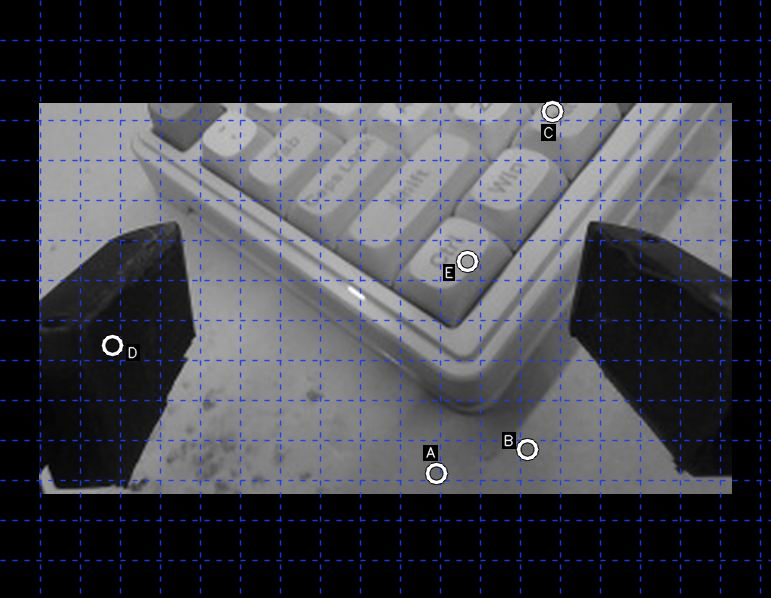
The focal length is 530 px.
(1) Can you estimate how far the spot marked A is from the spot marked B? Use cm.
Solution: 2.2 centimetres
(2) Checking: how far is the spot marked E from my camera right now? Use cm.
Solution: 11.5 centimetres
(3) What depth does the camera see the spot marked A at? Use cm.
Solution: 12.5 centimetres
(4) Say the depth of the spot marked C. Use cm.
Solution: 12.9 centimetres
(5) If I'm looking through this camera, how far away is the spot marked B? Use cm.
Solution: 12.3 centimetres
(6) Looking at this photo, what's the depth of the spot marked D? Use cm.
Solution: 7.3 centimetres
